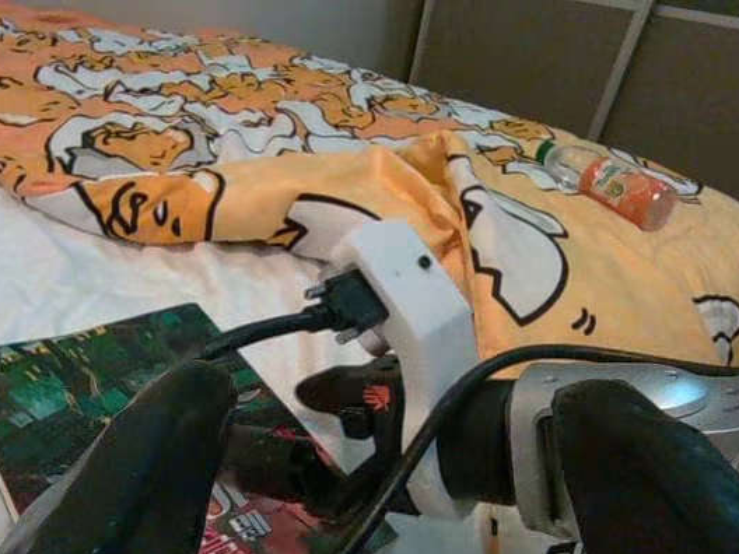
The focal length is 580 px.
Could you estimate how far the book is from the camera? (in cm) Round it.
29 cm
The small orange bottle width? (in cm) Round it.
5 cm
